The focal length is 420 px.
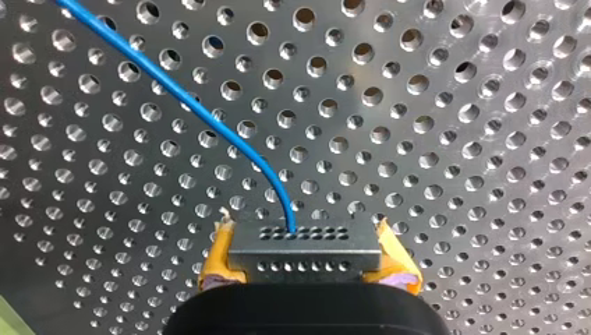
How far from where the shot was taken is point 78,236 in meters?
0.245

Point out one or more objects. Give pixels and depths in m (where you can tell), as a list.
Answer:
- grey multi-hole connector [304, 250]: 0.114 m
- thin blue cable [188, 105]

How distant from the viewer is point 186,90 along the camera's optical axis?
18.9 centimetres

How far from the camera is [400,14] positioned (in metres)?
0.169

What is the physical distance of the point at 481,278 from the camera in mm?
251

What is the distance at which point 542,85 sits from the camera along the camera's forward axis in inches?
7.24

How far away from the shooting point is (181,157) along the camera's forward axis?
20.9 cm

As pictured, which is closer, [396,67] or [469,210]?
[396,67]

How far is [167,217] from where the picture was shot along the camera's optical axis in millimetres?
234

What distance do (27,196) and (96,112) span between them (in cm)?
7.1

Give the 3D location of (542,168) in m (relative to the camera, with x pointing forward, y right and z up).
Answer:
(0.207, 0.121, 0.005)

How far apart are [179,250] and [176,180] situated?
5.0 cm

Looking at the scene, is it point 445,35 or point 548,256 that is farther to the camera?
point 548,256

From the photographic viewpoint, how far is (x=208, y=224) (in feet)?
0.765

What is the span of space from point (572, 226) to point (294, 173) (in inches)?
6.01

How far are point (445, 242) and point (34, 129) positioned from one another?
221 mm

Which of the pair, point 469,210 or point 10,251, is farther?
point 10,251

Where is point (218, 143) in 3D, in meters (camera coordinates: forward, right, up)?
(0.204, -0.039, 0.018)
